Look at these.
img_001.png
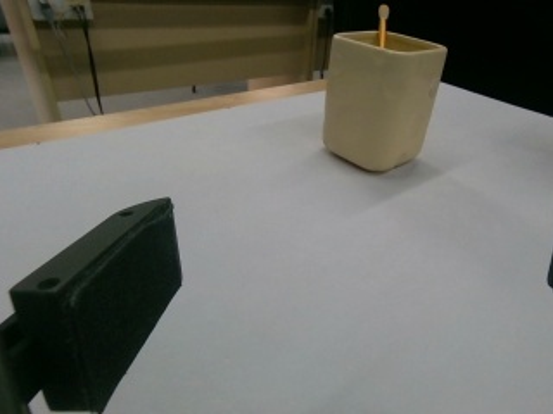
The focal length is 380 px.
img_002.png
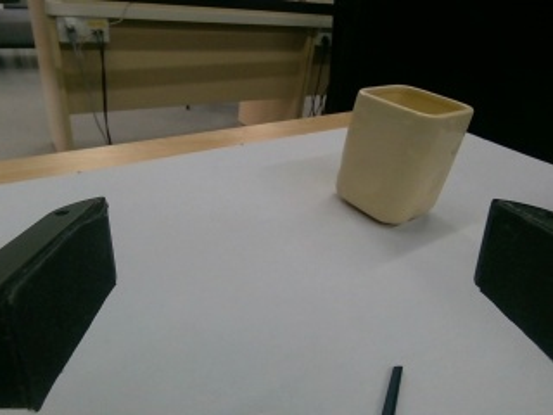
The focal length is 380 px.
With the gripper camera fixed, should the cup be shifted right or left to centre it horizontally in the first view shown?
Left
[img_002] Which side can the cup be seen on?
Right
